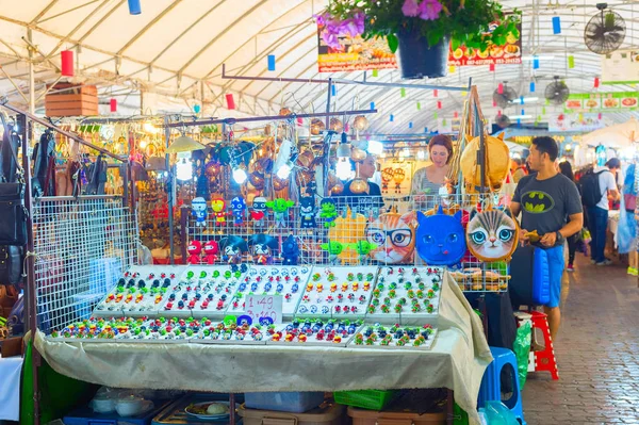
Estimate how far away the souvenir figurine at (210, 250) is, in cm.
448.0
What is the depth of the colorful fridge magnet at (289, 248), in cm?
430.9
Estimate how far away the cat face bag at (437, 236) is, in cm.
401.6
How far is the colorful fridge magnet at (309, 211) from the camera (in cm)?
435.5
